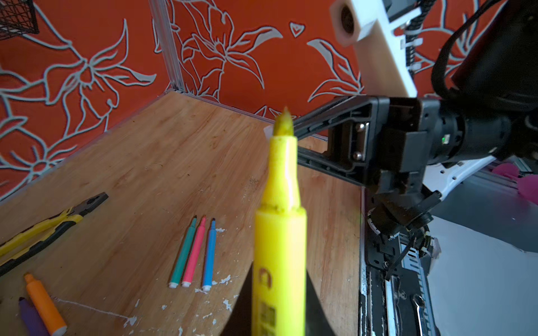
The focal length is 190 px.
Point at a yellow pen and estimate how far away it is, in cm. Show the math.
Position in the image: (288, 291)
Edge pixels: (254, 221), (306, 223)
Span in the image = √((306 − 254)² + (223 − 221)²) = 52 px
Real span ≈ 1.3 cm
Distance from the camera = focal length × real span ÷ span in the image = 190 × 1.3 ÷ 52 = 4.8 cm
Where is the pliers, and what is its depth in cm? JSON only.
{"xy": [60, 222], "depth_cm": 35.3}
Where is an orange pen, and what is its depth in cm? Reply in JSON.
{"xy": [55, 323], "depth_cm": 27.0}
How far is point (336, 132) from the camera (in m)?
0.169
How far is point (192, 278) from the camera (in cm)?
32.8
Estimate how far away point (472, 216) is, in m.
0.495
